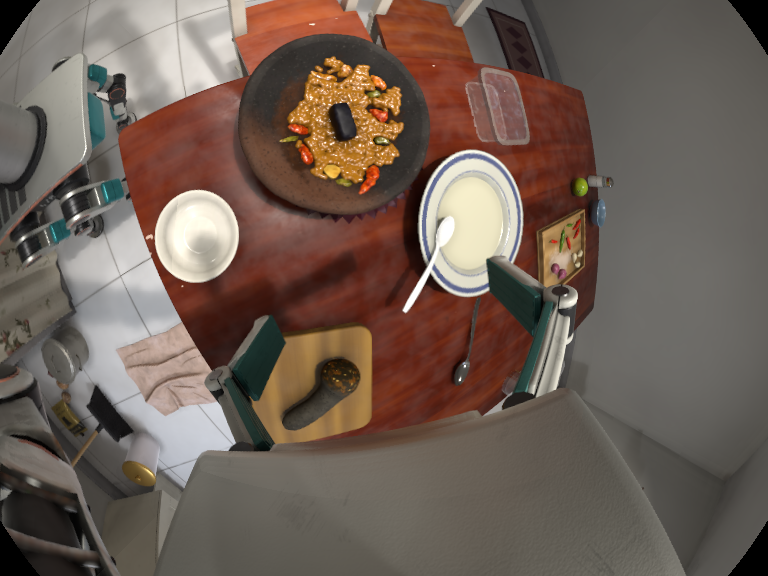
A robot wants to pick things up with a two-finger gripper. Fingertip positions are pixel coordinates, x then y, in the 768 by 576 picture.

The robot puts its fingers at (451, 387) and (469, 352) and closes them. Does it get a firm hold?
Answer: Yes

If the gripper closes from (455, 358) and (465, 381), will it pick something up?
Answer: No

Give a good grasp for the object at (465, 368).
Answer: [[453, 386], [469, 353]]

